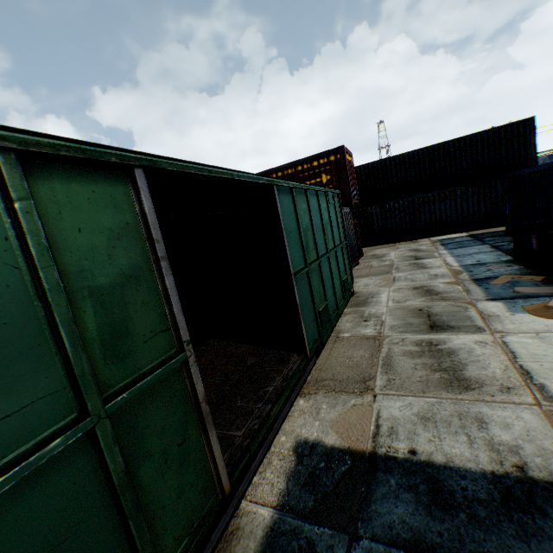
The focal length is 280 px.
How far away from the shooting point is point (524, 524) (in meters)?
2.24

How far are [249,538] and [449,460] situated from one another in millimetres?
2149

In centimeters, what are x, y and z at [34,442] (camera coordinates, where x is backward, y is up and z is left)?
(-144, -87, 126)

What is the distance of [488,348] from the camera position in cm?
472

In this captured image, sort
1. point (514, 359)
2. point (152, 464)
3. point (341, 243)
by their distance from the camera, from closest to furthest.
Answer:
1. point (152, 464)
2. point (514, 359)
3. point (341, 243)

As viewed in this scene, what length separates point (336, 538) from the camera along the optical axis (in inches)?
95.0

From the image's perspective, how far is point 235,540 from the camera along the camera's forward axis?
2.57m

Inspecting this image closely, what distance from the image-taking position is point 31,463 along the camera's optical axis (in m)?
1.39

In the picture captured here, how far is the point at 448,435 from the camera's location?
10.5 feet

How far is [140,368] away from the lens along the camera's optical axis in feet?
6.66

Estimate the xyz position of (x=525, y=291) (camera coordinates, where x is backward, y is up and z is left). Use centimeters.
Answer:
(-672, -37, -606)

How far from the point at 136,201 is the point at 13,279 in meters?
0.97

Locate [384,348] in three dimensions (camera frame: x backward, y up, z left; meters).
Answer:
(-5.45, -1.42, -2.14)

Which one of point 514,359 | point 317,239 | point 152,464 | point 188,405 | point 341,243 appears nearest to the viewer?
point 152,464

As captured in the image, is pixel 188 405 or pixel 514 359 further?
pixel 514 359

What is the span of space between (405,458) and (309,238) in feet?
13.3

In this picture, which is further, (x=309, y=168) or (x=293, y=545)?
(x=309, y=168)

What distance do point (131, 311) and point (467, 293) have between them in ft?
26.9

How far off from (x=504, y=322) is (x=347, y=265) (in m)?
4.41

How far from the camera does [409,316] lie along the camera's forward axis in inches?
264

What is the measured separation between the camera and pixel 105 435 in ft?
5.62

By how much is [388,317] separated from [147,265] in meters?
6.18

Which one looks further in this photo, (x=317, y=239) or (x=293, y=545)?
(x=317, y=239)
